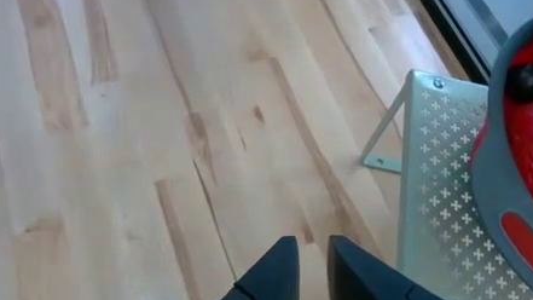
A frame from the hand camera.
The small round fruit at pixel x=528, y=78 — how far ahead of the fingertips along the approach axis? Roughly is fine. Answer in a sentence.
Along the tool axis, the small round fruit at pixel x=528, y=78 sits beyond the tool tip by 5 inches.
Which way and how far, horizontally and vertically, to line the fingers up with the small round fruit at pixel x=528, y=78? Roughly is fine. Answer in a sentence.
To face the small round fruit at pixel x=528, y=78 head-on, the hand should translate 5 inches right and 1 inch up.
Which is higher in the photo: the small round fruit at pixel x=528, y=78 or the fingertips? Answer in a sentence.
In the photo, the small round fruit at pixel x=528, y=78 appears higher than the fingertips.
